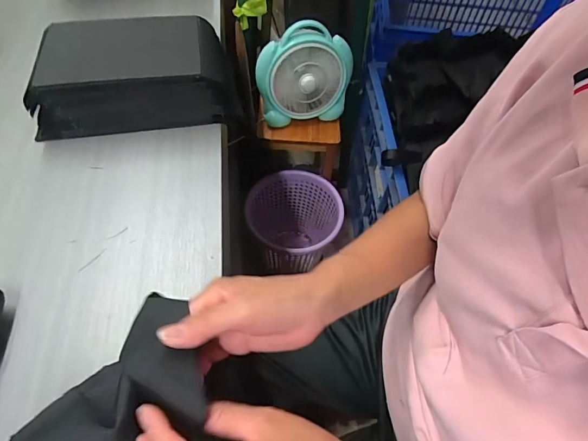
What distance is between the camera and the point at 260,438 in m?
0.264

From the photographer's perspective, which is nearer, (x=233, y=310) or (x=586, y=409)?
(x=586, y=409)

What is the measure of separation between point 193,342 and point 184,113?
1.306 ft

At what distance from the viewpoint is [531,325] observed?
228mm

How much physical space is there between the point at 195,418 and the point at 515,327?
0.221 metres

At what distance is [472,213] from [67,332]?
0.419m

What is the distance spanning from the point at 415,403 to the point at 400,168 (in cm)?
57.0

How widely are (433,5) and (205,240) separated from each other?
5.550 feet

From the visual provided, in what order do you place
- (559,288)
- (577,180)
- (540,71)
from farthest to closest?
(540,71)
(559,288)
(577,180)

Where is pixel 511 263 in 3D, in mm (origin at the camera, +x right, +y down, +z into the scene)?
(139, 28, 249)

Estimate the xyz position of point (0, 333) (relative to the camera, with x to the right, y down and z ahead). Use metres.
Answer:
(-0.303, 0.116, 0.400)

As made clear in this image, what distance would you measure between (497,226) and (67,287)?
1.466ft

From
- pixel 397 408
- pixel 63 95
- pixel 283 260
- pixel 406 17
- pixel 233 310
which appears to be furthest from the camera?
pixel 406 17

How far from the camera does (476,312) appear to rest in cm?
28.3

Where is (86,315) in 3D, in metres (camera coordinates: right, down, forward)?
(-0.230, 0.105, 0.429)

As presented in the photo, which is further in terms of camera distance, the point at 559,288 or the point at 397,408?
the point at 397,408

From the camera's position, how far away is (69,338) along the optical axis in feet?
1.361

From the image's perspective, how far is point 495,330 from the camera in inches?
10.34

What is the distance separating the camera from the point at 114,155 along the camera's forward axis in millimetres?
550

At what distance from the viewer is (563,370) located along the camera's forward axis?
8.60 inches

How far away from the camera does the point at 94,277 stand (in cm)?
45.2

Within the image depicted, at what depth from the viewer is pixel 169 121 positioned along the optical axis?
0.582 meters

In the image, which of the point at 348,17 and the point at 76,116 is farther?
the point at 348,17
